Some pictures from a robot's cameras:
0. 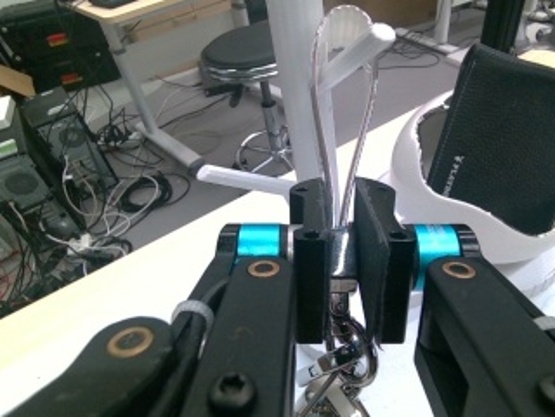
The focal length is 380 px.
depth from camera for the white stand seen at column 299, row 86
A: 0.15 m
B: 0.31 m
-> A
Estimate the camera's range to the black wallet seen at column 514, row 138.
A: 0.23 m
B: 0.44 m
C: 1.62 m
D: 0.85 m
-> A
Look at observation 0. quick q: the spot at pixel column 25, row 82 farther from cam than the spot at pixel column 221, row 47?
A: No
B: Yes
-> B
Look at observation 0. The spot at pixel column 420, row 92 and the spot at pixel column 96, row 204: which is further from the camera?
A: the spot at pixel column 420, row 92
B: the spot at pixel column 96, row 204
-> A
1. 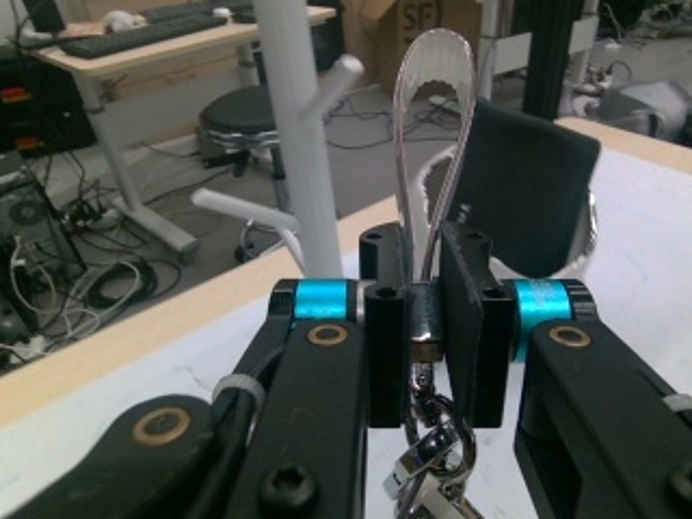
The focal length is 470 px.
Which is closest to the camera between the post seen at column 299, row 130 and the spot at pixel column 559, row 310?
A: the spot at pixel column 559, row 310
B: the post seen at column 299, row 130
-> A
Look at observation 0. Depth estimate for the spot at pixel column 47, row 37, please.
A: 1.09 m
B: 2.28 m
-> B
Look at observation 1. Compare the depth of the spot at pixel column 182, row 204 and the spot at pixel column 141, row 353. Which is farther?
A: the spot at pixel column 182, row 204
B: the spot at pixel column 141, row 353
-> A
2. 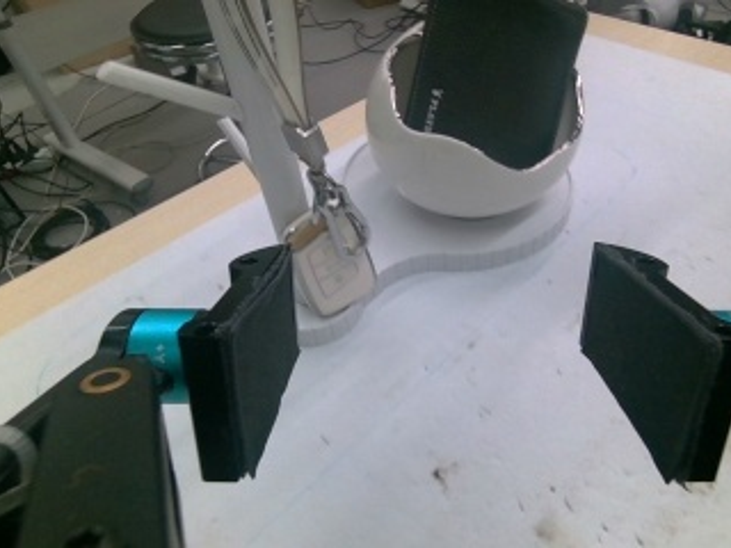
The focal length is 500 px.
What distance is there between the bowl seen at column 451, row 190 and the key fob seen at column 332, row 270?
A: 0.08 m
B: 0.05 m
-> A
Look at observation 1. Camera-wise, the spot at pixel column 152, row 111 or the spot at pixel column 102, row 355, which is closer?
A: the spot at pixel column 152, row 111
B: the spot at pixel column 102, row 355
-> B
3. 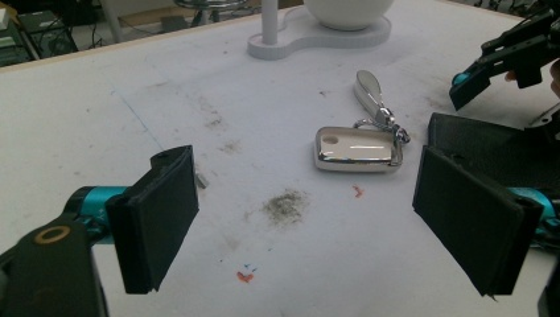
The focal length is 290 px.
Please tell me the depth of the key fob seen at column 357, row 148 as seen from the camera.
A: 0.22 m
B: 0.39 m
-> A
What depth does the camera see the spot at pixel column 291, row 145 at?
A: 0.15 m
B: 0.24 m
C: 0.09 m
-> B
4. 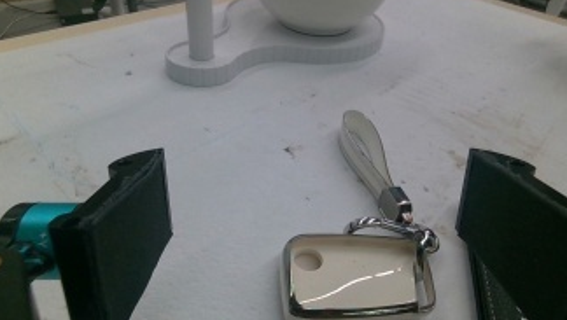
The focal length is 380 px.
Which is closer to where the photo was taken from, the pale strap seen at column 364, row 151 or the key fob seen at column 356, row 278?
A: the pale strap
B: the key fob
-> B
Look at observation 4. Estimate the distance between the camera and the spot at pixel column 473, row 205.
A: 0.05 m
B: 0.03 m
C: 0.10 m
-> C
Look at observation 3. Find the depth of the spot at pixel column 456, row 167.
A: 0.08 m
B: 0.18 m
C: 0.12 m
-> A
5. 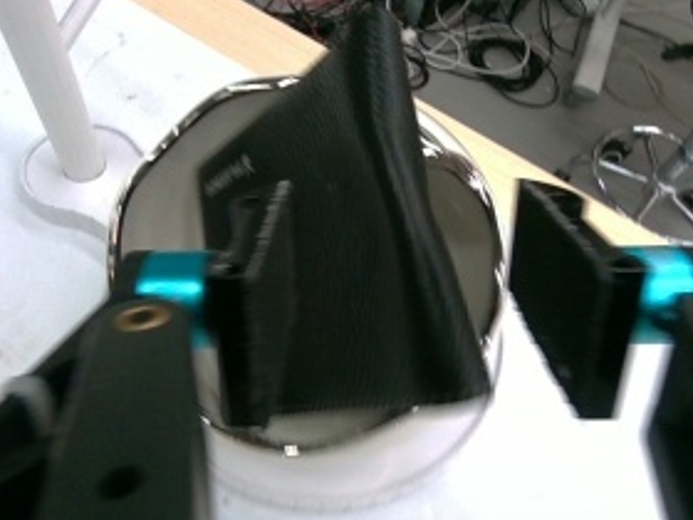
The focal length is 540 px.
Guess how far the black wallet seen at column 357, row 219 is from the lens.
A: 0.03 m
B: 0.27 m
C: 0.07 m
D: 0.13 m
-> D
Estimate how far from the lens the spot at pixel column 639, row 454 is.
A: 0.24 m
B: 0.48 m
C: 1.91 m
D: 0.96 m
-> A
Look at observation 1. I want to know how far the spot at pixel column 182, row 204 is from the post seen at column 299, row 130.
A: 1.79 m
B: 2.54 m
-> A
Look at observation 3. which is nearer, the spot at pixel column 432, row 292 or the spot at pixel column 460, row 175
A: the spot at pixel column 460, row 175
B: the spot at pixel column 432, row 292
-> A
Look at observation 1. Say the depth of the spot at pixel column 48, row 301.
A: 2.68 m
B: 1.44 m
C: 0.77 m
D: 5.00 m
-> B
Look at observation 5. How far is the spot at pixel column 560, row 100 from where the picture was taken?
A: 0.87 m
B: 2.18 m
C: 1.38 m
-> C
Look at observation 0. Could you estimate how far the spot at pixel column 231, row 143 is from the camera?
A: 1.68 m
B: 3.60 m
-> A
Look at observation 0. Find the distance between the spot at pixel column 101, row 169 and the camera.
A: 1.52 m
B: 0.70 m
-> A
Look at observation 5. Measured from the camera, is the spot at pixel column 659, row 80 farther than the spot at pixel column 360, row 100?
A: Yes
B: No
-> A
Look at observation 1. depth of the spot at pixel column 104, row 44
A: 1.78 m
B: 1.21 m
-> B
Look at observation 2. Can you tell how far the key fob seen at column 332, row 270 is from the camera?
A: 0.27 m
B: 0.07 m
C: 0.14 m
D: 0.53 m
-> A
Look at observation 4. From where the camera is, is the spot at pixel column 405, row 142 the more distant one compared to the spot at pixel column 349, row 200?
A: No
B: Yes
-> B
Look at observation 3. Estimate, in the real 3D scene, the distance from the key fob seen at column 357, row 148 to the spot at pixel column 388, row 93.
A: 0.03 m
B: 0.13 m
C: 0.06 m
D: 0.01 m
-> B
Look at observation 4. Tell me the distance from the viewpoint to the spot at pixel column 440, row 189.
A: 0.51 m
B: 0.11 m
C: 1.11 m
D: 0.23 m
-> D
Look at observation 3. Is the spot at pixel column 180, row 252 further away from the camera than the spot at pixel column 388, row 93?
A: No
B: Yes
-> A
